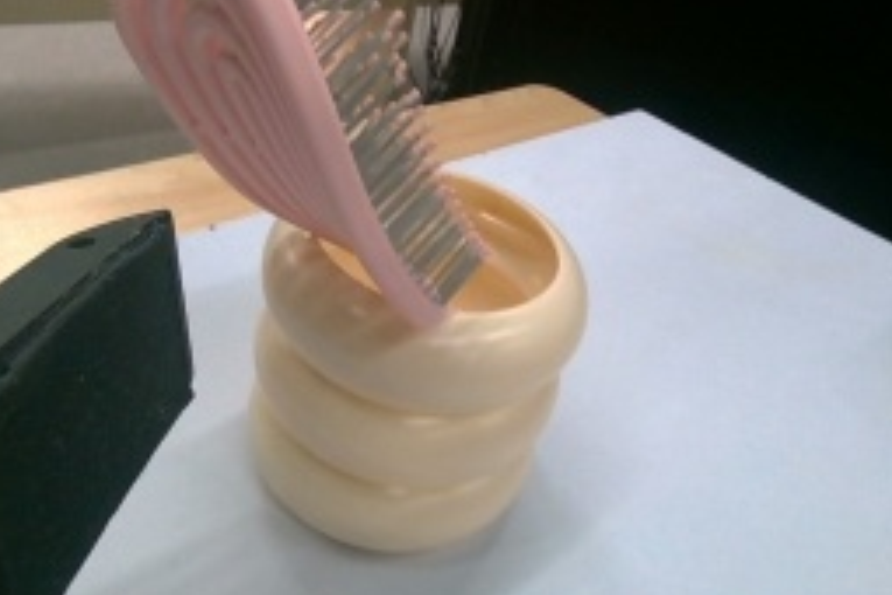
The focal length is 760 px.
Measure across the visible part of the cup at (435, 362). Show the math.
Real span ≈ 9.4 cm
Opposite edges: (255, 354), (559, 369)
Span in pixels = sqrt((559 - 255)^2 + (369 - 354)^2) = 304 px
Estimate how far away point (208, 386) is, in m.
0.294
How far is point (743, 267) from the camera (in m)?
0.464
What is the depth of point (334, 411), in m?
0.221
